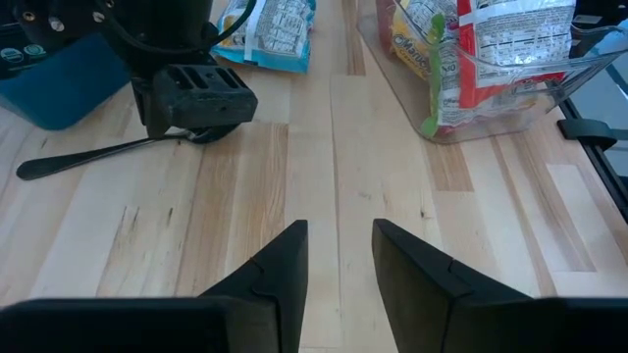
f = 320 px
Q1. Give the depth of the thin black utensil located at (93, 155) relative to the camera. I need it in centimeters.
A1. 28.4 cm

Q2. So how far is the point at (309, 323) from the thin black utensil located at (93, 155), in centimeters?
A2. 23.9 cm

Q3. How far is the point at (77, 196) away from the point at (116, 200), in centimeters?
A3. 3.2 cm

